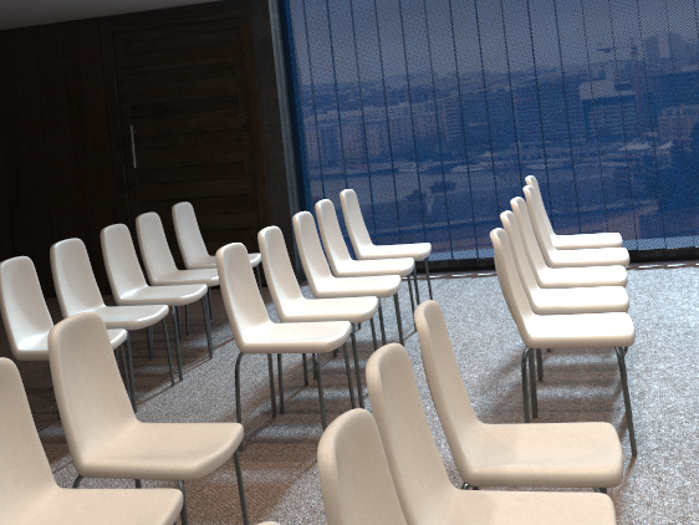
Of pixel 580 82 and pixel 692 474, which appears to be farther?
pixel 580 82

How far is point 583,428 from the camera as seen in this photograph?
11.7 ft

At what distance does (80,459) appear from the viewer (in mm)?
3614

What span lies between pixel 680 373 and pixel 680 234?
125 inches

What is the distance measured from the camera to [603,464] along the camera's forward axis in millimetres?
3248

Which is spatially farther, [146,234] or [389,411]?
[146,234]

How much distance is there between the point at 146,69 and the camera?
930 centimetres

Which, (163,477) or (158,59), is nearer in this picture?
(163,477)

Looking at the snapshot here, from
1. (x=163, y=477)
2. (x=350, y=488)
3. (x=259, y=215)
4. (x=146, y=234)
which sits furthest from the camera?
(x=259, y=215)

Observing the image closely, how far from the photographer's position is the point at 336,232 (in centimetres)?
718

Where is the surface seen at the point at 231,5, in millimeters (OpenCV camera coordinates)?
(-984, -2157, 9013)

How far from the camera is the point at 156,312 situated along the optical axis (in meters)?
6.12

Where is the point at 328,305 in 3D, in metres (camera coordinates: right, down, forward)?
(-0.11, 0.22, 5.92)

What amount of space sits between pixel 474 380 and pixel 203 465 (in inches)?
107

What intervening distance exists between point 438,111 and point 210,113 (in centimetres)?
193

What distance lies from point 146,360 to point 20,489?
3.84 m

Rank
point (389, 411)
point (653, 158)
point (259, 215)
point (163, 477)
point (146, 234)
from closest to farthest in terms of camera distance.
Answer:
point (389, 411)
point (163, 477)
point (146, 234)
point (653, 158)
point (259, 215)

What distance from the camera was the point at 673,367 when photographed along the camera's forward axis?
595 centimetres

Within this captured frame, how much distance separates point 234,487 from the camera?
471 cm

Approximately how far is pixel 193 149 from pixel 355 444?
23.5 feet

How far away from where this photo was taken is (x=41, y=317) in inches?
225

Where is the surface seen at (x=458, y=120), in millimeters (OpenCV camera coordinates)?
(893, -1164, 8998)

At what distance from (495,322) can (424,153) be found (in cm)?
221
